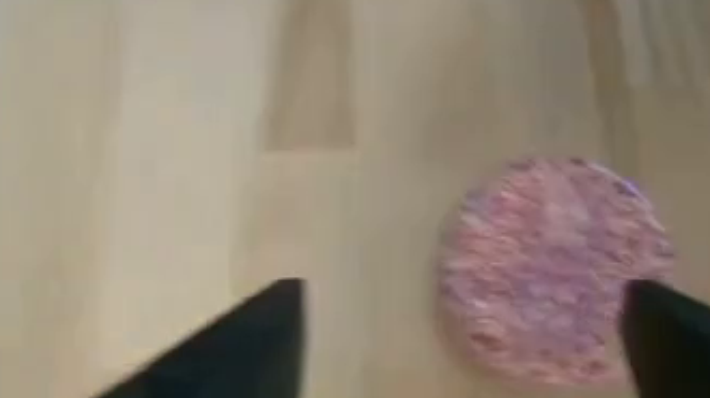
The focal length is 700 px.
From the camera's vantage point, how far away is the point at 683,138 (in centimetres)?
22.2

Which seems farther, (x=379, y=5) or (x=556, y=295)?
(x=379, y=5)

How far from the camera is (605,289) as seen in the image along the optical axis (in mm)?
210

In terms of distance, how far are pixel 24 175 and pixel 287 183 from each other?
0.084 meters

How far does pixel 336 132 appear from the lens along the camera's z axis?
22.9cm

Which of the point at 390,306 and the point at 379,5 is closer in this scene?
the point at 390,306

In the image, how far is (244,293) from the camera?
217 millimetres

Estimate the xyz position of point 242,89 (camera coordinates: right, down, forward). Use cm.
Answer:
(-3.7, -3.7, 23.5)

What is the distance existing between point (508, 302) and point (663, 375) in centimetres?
12.3

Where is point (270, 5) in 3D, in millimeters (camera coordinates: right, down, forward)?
(-29, -67, 243)

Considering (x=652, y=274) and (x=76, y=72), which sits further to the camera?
(x=76, y=72)

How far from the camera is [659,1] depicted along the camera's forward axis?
236 mm

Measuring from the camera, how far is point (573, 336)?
20.7cm

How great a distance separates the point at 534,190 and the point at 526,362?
54 millimetres

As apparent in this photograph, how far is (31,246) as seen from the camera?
0.225 meters

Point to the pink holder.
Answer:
(554, 272)

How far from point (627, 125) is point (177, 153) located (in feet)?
0.483

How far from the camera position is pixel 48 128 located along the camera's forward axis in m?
0.235
